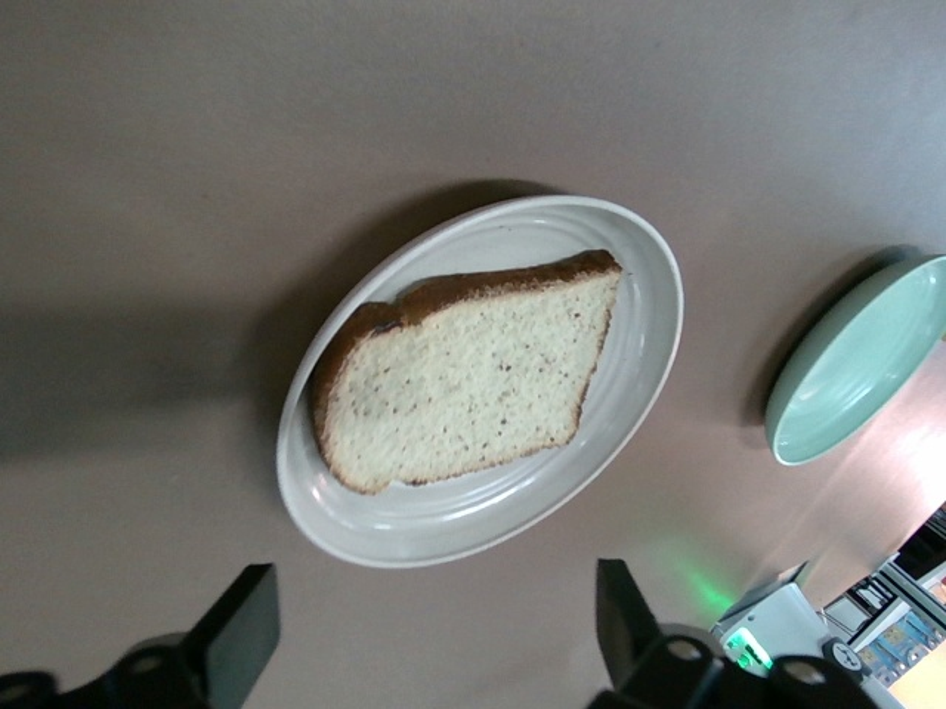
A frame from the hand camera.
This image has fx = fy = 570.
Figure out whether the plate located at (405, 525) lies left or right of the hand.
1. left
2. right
1.
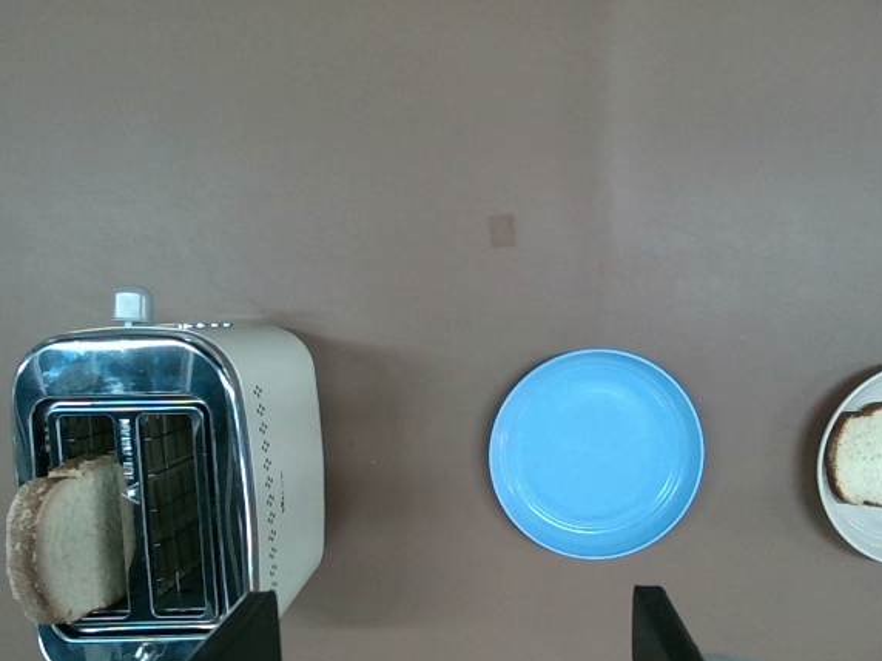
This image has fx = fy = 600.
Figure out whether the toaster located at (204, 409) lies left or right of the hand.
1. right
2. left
2.
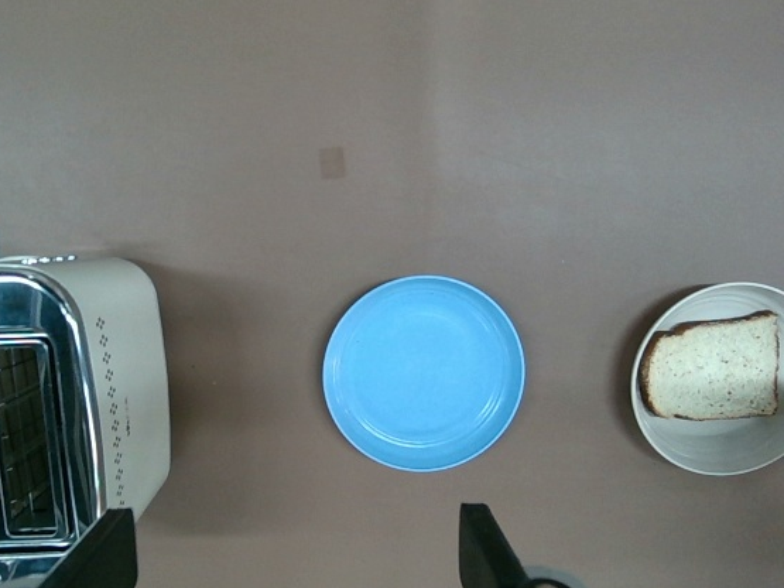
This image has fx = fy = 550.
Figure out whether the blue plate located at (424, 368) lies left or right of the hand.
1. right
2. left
1.
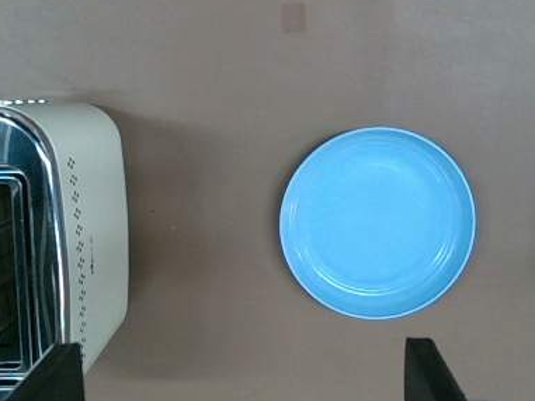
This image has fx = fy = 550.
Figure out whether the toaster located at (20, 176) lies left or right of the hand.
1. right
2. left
2.
